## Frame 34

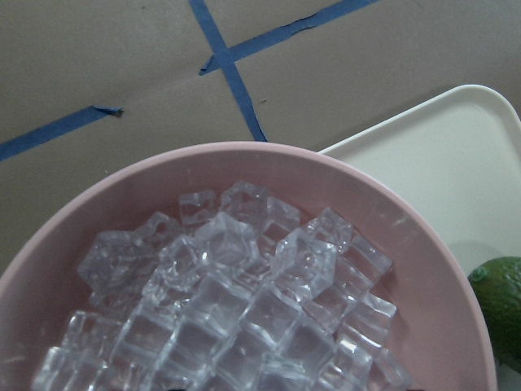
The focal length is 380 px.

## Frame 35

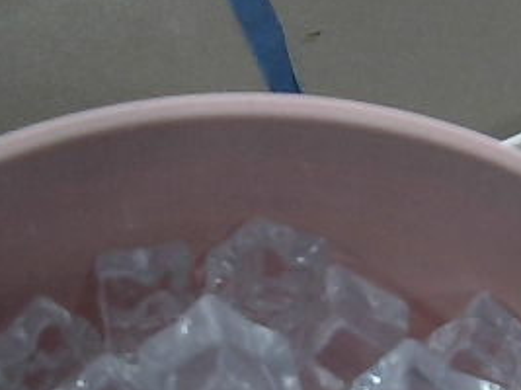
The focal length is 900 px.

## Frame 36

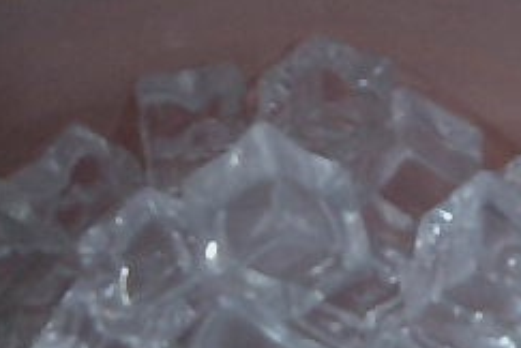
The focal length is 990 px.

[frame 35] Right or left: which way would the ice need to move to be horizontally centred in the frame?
right
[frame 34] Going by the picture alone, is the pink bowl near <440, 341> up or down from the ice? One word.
down
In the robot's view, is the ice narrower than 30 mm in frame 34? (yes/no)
yes
